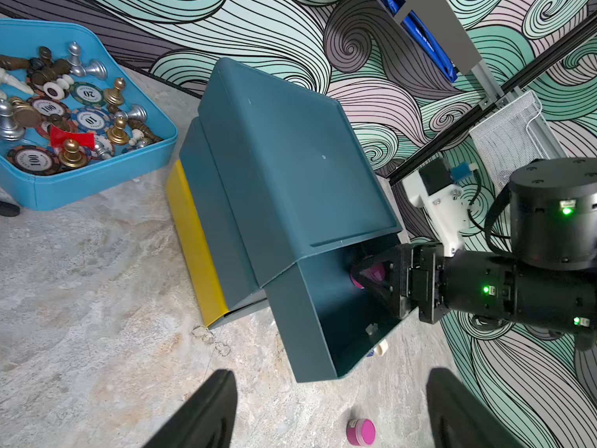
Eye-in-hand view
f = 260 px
Tool tip up/down in camera frame to the magenta can at 361,432 - Down
depth at the magenta can at 361,432 - 15.8 inches
left or right the magenta can at 361,432 - Right
